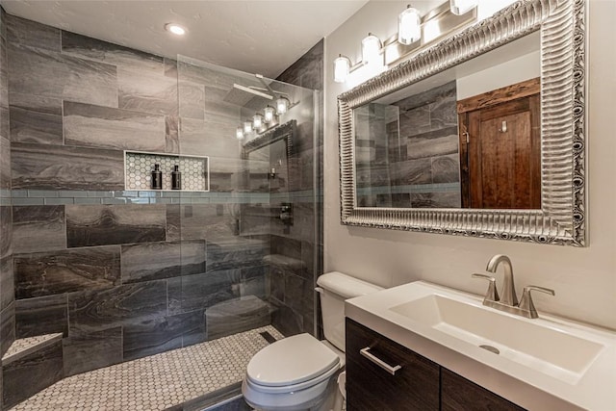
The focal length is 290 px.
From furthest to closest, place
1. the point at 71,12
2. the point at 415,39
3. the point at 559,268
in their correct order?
the point at 71,12 → the point at 415,39 → the point at 559,268

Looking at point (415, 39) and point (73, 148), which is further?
point (73, 148)

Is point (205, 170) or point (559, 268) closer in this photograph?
point (559, 268)

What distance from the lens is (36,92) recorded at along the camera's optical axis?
6.15ft

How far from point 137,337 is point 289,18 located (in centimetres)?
242

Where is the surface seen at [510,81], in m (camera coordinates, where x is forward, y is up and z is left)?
(1.05, 0.44, -0.72)

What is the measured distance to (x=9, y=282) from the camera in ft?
5.78

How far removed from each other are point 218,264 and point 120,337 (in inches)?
32.8

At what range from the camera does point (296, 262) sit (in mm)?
2240

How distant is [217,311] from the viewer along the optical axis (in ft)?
7.25

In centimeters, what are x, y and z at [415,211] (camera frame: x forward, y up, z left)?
(139, -3, -51)

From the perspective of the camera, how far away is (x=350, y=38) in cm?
179

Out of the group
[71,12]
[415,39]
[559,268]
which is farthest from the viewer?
[71,12]

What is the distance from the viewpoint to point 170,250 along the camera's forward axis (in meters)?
2.28

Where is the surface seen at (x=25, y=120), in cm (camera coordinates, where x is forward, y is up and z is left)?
(184, 53, 176)

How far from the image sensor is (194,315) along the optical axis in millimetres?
2252

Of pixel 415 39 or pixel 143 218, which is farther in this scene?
pixel 143 218

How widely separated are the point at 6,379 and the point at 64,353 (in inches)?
11.3

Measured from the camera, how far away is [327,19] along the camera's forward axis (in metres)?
1.80

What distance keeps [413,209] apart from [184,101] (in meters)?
1.76

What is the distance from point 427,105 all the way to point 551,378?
3.59 ft

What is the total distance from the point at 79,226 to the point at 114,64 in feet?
3.81

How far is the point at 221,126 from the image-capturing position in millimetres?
2143
